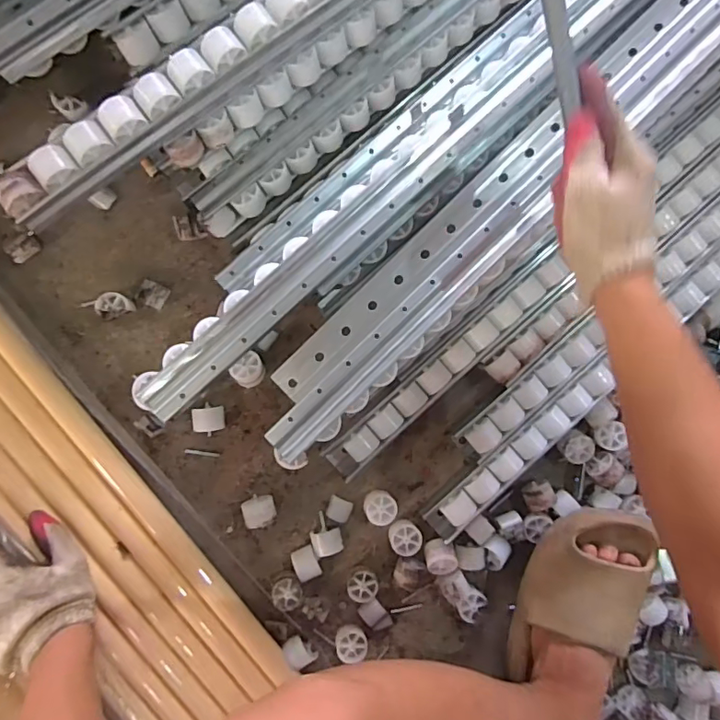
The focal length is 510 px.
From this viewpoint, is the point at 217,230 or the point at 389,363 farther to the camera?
the point at 217,230

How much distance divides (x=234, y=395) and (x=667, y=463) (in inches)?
16.63

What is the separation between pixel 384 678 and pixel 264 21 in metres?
0.540

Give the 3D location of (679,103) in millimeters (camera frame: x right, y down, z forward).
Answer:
(331, -266, 532)

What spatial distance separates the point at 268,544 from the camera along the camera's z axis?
22.74 inches

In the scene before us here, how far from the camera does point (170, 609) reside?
1.812 ft

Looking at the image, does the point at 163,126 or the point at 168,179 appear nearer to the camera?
the point at 163,126

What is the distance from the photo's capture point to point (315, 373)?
0.502 metres

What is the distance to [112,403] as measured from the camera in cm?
55.8

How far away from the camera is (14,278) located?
54.4cm

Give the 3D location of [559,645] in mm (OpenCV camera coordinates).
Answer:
(205, 294, 526)

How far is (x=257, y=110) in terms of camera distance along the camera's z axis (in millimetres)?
512

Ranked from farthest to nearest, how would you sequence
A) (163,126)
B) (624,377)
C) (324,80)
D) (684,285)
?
(684,285), (324,80), (163,126), (624,377)

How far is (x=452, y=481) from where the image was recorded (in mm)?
596

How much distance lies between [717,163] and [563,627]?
0.545 m

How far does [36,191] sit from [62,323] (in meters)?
0.165

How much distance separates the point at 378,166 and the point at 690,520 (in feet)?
1.216

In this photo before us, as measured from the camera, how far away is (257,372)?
0.553 metres

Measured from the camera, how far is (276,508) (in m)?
0.577

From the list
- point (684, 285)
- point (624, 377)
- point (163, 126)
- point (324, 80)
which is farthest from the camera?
point (684, 285)

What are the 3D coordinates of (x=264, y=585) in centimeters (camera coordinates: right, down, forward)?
(-10.7, 25.2, 57.4)

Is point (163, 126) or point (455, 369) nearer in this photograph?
point (163, 126)

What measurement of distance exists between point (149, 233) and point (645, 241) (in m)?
0.480
